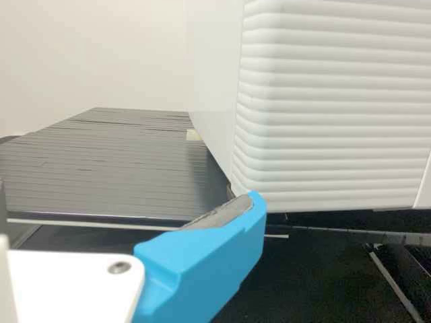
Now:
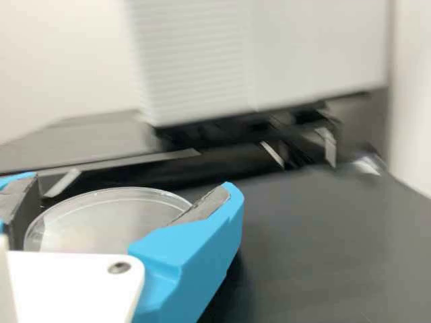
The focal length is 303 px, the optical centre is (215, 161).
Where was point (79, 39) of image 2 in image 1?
[131, 22]
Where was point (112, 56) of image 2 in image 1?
[163, 48]
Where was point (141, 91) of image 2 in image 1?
[247, 152]
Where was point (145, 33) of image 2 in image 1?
[286, 65]
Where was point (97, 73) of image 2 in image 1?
[144, 64]
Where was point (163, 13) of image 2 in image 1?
[325, 37]
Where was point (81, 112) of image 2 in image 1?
[118, 102]
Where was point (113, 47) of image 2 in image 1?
[166, 38]
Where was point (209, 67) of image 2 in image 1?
[370, 135]
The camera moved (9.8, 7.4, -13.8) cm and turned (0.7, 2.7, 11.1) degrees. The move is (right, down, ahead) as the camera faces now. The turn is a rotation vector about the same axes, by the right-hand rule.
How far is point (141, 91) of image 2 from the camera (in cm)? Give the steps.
In image 1: (247, 152)
Lens distortion: small
Without the rotation = (247, 152) rotated by (-0.7, -2.7, -11.1) degrees = (231, 151)
Shift in x = 231 − 141 = 90 px
Pixels from centre = 231 − 215 = 16 px
Depth = (focal length × move right − pixels from centre × move ahead) / shift = (303 × 9.8 − 16 × (-13.8)) / 90 = (2969.4 − (-220.8)) / 90 = 3190.2 / 90 = 35.4 cm
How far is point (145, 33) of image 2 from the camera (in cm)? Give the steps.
In image 1: (286, 65)
Lens distortion: small
Without the rotation = (286, 65) rotated by (-0.7, -2.7, -11.1) degrees = (252, 59)
Shift in x = 252 − 145 = 107 px
Pixels from centre = 252 − 215 = 37 px
Depth = (focal length × move right − pixels from centre × move ahead) / shift = (303 × 9.8 − 37 × (-13.8)) / 107 = (2969.4 − (-510.6)) / 107 = 3480 / 107 = 32.5 cm
